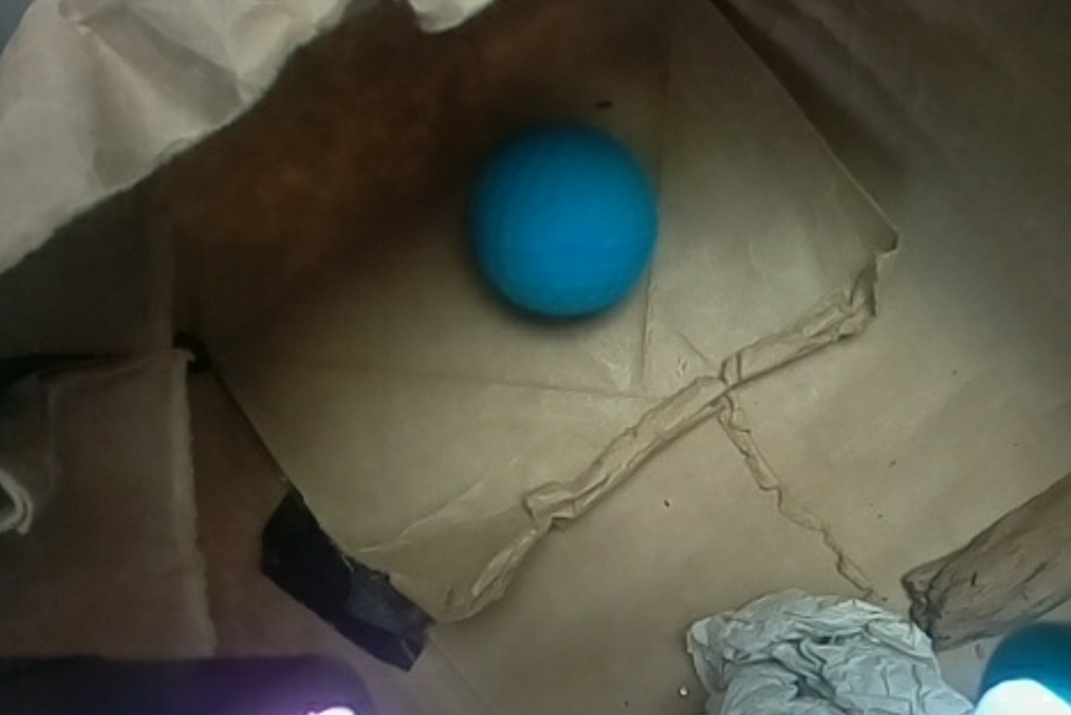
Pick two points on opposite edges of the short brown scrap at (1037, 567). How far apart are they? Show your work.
Real span ≈ 2.5 cm
Endpoints: (1005, 515), (1060, 605)
Span in pixels = sqrt((1060 - 1005)^2 + (605 - 515)^2) = 105 px
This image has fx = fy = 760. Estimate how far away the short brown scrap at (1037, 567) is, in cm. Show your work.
Distance = focal length * real span / span in pixels = 760 * 2.5 / 105 = 18.1 cm
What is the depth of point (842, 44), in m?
0.174
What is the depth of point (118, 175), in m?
0.068
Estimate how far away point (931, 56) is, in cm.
15.8
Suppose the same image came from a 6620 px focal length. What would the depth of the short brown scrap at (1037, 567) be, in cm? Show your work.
Distance = focal length * real span / span in pixels = 6620 * 2.5 / 105 = 157.6 cm
